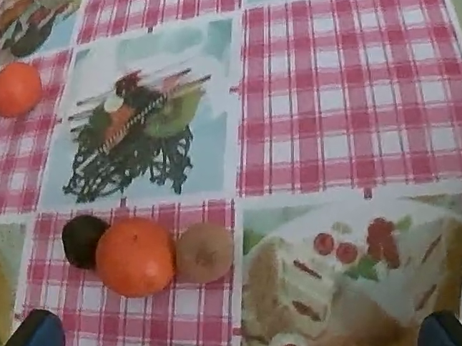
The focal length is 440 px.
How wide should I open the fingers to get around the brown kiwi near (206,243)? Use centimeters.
2.3 cm
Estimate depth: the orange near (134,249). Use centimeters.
17.6 cm
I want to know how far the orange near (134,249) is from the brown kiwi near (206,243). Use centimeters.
3.0 cm
